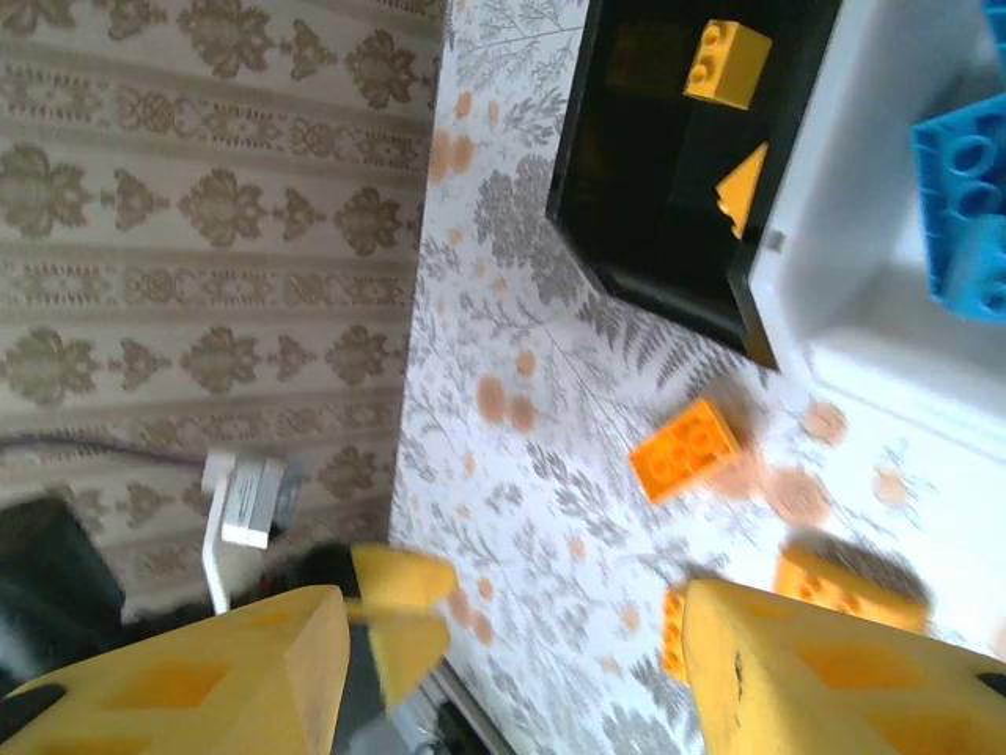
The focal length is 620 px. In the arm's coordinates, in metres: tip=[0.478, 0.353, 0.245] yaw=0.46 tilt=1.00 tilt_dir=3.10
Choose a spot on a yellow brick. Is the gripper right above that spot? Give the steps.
Yellow brick: at (728, 63)
Spot straight below the gripper: (1001, 457)
Error right in the picture ≈ -0.089 m
Error up in the picture ≈ 0.171 m
Picture right, in the arm's axes = (cos(yaw), sin(yaw)) = (cos(0.46), sin(0.46)) = (0.896, 0.444)
Picture up, in the arm's axes = (-sin(yaw), cos(yaw)) = (-0.444, 0.896)
Move = error right × picture right + error up × picture up = -0.089 × (0.896, 0.444) + 0.171 × (-0.444, 0.896) = (-0.156, 0.114) m
New position = tip + move = (0.478, 0.353) + (-0.156, 0.114) = (0.322, 0.467) m
Length of the move = √((-0.156)² + 0.114²) = 0.193 m
Lined up (within 0.02 m)? 0.193 ≥ 0.02, so no
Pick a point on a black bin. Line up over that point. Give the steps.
Black bin: at (629, 236)
Spot straight below the gripper: (1001, 457)
Error right in the picture ≈ -0.156 m
Error up in the picture ≈ 0.106 m
Picture right, in the arm's axes = (cos(yaw), sin(yaw)) = (cos(0.46), sin(0.46)) = (0.896, 0.444)
Picture up, in the arm's axes = (-sin(yaw), cos(yaw)) = (-0.444, 0.896)
Move = error right × picture right + error up × picture up = -0.156 × (0.896, 0.444) + 0.106 × (-0.444, 0.896) = (-0.187, 0.026) m
New position = tip + move = (0.478, 0.353) + (-0.187, 0.026) = (0.291, 0.379) m
Length of the move = √((-0.187)² + 0.026²) = 0.189 m
Lined up before moving (within 0.02 m)? 0.189 ≥ 0.02, so no
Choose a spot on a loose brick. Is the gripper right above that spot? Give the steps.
Loose brick: at (686, 449)
Spot straight below the gripper: (1001, 457)
Error right in the picture ≈ -0.127 m
Error up in the picture ≈ -0.007 m
Picture right, in the arm's axes = (cos(yaw), sin(yaw)) = (cos(0.46), sin(0.46)) = (0.896, 0.444)
Picture up, in the arm's axes = (-sin(yaw), cos(yaw)) = (-0.444, 0.896)
Move = error right × picture right + error up × picture up = -0.127 × (0.896, 0.444) + (-0.007) × (-0.444, 0.896) = (-0.111, -0.063) m
New position = tip + move = (0.478, 0.353) + (-0.111, -0.063) = (0.367, 0.290) m
Length of the move = √((-0.111)² + (-0.063)²) = 0.128 m
Lined up (within 0.02 m)? 0.128 ≥ 0.02, so no
